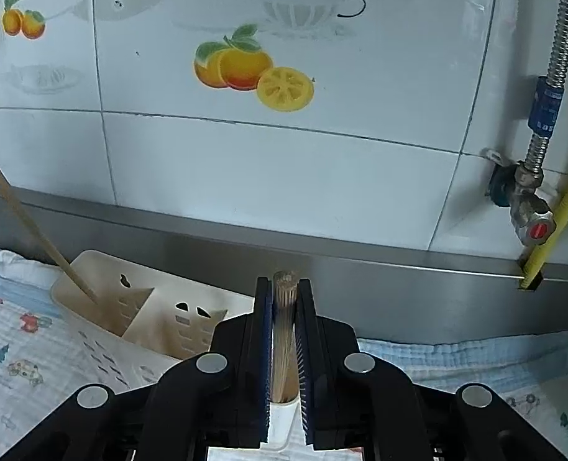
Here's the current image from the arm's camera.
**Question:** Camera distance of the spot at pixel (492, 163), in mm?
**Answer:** About 301 mm

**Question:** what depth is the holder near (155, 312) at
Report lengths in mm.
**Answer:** About 289 mm

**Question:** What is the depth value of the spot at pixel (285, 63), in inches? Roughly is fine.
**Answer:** About 11 in

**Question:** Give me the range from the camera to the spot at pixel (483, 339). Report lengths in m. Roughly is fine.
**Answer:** About 0.40 m

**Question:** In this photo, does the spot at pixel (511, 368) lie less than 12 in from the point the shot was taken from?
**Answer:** No

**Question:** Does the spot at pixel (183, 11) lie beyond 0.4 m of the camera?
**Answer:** No

